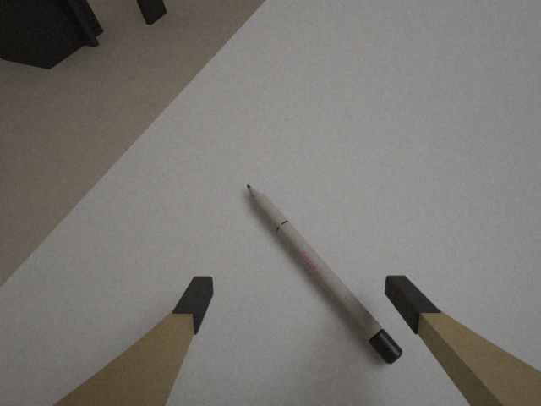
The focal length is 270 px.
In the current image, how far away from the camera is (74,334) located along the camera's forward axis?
134 millimetres

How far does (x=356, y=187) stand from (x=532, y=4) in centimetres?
32.1

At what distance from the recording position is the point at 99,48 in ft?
5.718

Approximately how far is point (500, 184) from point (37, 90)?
209.0cm

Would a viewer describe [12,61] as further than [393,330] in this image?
Yes

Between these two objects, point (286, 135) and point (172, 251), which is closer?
point (172, 251)

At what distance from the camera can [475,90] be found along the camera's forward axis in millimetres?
214

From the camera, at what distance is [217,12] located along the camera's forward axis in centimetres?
191.7

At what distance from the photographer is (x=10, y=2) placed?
1.390 m

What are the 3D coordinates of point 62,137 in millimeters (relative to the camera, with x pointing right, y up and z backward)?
(-993, 313, -1276)

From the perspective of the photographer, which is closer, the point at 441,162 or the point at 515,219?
the point at 515,219

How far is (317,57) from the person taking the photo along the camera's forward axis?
0.842 feet

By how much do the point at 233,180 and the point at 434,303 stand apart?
133 mm

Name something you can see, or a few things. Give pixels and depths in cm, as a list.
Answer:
- pen [329, 281]: 13.1 cm

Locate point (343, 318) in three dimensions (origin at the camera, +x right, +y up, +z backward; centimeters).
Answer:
(3.5, -5.6, -12.9)

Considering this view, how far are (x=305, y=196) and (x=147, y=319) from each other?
111 millimetres

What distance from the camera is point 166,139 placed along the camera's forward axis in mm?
208

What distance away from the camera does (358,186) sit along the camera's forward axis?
171 mm
